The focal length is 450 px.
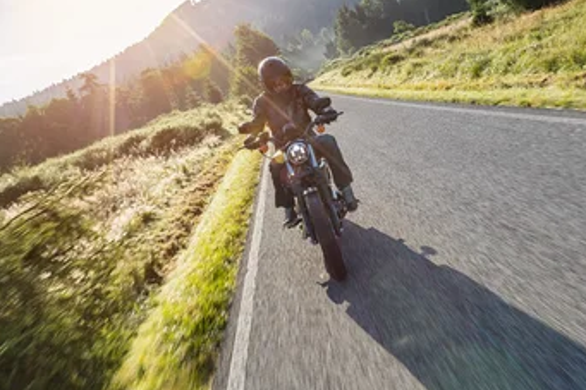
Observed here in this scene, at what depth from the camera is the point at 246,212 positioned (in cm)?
886

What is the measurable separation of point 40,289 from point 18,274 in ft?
0.73

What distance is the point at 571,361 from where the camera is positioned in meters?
2.36

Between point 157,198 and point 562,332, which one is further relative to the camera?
point 157,198

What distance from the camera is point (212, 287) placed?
543 centimetres

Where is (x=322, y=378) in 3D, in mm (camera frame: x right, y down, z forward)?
(217, 1322, 3096)

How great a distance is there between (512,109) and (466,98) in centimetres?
300

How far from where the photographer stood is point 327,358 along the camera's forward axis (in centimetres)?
332

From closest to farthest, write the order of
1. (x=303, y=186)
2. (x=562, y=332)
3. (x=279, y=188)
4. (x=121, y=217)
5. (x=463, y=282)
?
(x=562, y=332) → (x=463, y=282) → (x=303, y=186) → (x=279, y=188) → (x=121, y=217)

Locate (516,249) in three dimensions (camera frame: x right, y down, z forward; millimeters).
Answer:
(1996, 492, 3775)

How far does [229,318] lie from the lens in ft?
15.3

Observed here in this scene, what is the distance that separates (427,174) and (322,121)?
2.43 metres

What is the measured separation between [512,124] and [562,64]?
5595 mm

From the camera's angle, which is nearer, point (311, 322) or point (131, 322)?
point (311, 322)

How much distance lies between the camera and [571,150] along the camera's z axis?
18.0ft

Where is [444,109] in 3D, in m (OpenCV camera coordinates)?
(3.93, -2.18, 11.38)

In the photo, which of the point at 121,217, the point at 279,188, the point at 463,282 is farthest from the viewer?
the point at 121,217

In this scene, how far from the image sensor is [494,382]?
241cm

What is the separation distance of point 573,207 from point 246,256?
4.09m

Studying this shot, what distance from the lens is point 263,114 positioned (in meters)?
5.49

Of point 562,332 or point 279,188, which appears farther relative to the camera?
point 279,188

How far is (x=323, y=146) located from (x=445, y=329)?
106 inches

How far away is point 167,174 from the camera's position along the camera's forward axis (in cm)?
1797
